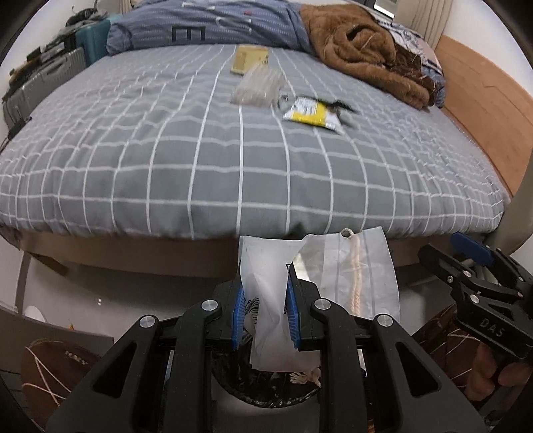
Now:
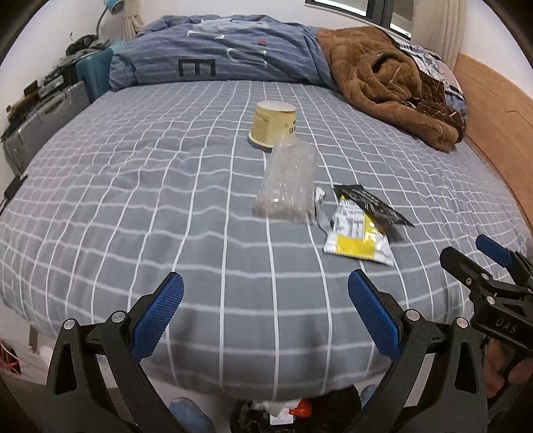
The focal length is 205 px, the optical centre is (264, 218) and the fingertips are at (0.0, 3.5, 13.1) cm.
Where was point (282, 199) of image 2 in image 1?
[252, 90]
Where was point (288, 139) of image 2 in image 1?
[261, 65]
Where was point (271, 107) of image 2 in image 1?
[249, 46]
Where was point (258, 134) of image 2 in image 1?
[237, 65]
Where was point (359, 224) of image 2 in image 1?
[312, 108]
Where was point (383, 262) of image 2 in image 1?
[333, 130]
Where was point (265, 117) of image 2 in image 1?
[243, 52]
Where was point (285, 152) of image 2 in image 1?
[257, 70]
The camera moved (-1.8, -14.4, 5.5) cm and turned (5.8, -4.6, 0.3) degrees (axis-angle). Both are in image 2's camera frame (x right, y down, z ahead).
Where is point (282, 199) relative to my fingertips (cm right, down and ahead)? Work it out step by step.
Same point in image 1: (252, 90)
Lens distortion: too large to triangulate
Depth by eye ≈ 23.3 cm
Right of the camera = (x - centre x) * depth / focal length = (282 - 264) * 23.3 / 205 = 2.0 cm
Down from the camera = (y - centre y) * depth / focal length = (199 - 218) * 23.3 / 205 = -2.2 cm
Offset = (right, down, depth) - fingertips = (2.0, -2.2, 23.3) - (0.0, 3.5, 13.1) = (2.0, -5.7, 10.2) cm
Between the fingers? no
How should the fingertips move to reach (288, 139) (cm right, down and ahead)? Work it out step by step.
Same point in image 1: (261, 65)
Lens distortion: too large to triangulate
Depth by eye ≈ 29.3 cm
Right of the camera ≈ 3.6 cm
Down from the camera ≈ -12.0 cm
Offset = (right, down, depth) - fingertips = (3.6, -12.0, 29.3) - (0.0, 3.5, 13.1) = (3.6, -15.5, 16.2) cm
Between the fingers? no
